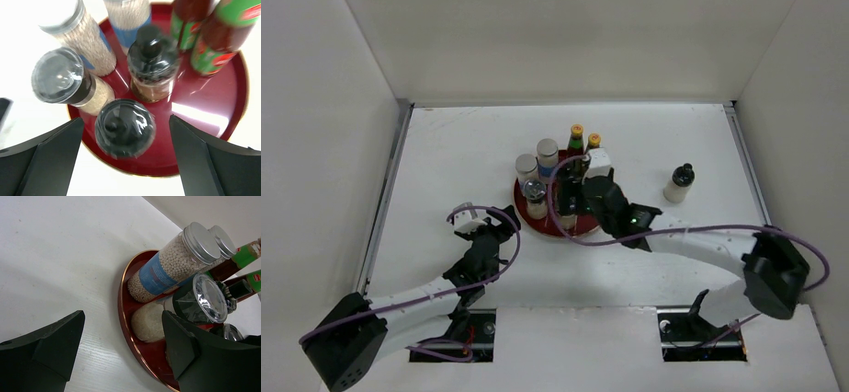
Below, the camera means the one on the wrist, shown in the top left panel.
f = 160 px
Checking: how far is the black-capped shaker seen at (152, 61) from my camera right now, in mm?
168 millimetres.

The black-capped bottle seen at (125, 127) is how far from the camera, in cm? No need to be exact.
16 centimetres.

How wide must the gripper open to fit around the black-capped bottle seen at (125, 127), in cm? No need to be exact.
7 centimetres.

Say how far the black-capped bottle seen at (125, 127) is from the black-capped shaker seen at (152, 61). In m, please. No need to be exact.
0.07 metres.

